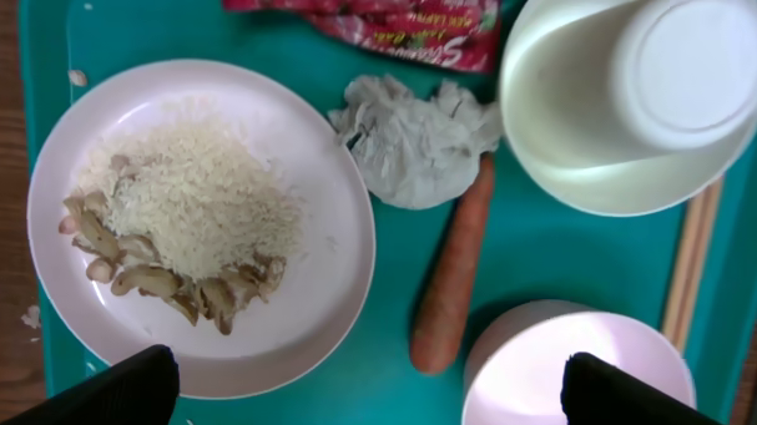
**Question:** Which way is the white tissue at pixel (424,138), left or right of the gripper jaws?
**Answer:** Right, I think.

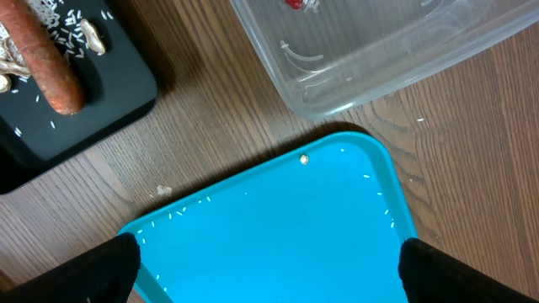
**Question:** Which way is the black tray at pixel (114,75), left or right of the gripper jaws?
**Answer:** Left, I think.

